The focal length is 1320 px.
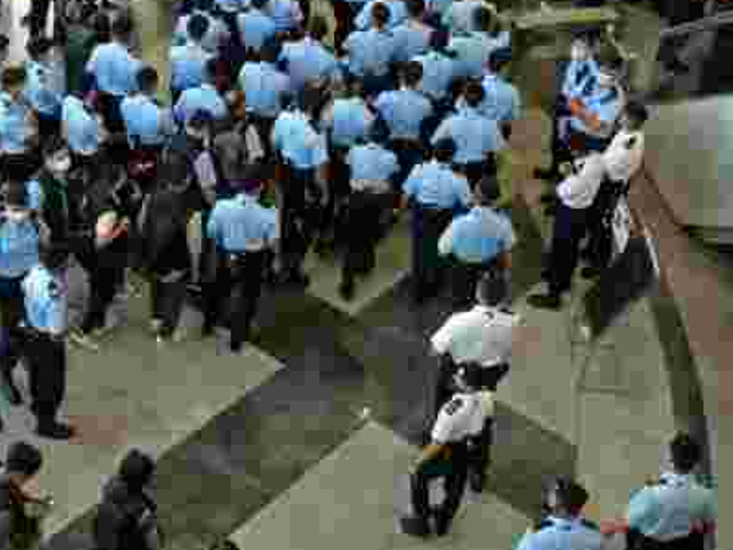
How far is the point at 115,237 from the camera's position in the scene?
833 cm

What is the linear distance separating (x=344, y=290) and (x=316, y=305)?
9.4 inches

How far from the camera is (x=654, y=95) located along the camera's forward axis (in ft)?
35.1

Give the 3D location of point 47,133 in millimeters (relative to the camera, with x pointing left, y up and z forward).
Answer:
(2348, 1034, 9646)

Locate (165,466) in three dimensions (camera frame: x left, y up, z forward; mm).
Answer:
(1199, -1137, 7762)

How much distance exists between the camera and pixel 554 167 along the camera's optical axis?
10536mm

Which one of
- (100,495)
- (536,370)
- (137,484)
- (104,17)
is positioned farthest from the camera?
(104,17)

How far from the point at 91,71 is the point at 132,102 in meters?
0.66

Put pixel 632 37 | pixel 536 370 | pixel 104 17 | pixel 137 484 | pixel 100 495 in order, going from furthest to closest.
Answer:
pixel 632 37
pixel 104 17
pixel 536 370
pixel 100 495
pixel 137 484

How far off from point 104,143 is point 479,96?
2.64 meters

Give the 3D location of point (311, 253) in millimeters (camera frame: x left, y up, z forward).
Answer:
(421, 154, 9918)

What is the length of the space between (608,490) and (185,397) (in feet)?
8.72

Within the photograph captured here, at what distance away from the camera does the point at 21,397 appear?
811cm

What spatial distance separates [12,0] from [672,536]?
9444 mm

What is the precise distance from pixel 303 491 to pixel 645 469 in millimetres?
2095

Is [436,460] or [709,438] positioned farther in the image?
[709,438]

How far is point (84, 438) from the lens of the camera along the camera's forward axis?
7895 mm

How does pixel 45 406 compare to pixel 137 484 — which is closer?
pixel 137 484

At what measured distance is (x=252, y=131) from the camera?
30.5 ft

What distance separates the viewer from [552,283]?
9469 millimetres

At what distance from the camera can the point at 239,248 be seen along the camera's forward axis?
318 inches

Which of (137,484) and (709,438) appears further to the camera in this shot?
(709,438)

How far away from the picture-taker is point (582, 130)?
975 cm
